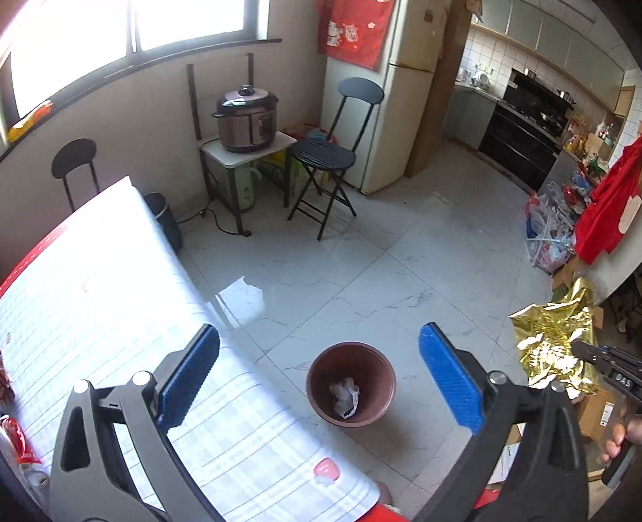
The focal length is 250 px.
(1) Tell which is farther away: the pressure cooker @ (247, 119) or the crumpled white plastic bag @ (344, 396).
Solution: It's the pressure cooker.
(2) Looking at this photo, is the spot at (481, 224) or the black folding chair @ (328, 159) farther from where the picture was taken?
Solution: That would be the spot at (481, 224).
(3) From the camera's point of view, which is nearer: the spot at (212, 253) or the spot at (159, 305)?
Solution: I'd say the spot at (159, 305).
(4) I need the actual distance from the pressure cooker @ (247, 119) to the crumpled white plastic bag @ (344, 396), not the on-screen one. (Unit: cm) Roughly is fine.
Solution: approx 109cm
